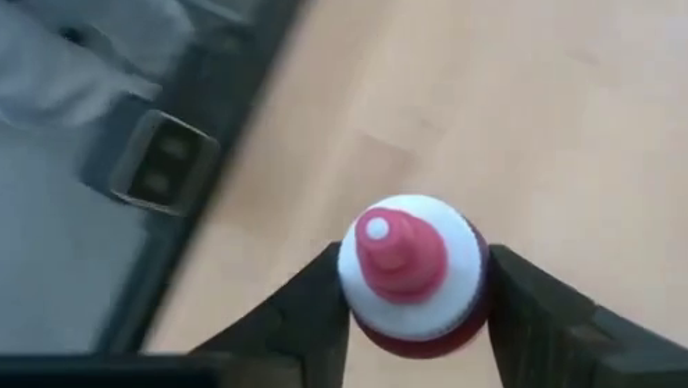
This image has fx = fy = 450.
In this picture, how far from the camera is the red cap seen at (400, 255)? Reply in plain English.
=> That's 7.3 centimeters.
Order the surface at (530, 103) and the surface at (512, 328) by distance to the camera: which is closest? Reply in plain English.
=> The surface at (512, 328) is closest.
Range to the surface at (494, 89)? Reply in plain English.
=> About 21.0 centimeters from the camera.
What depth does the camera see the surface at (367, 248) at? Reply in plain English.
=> The surface at (367, 248) sits about 7.4 centimeters away.
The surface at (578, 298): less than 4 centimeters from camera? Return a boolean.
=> false
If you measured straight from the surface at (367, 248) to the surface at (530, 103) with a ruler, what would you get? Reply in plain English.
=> Looks like 16.1 centimeters.
